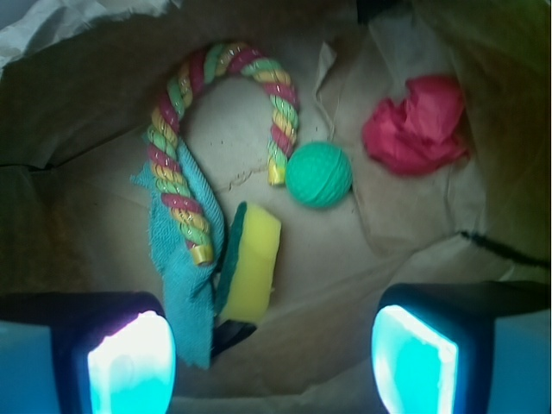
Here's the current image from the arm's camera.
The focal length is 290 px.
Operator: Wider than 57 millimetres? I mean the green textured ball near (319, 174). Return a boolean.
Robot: false
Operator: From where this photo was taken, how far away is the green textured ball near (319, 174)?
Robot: 15.5 centimetres
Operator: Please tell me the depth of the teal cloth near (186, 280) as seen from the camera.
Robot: 16.1 centimetres
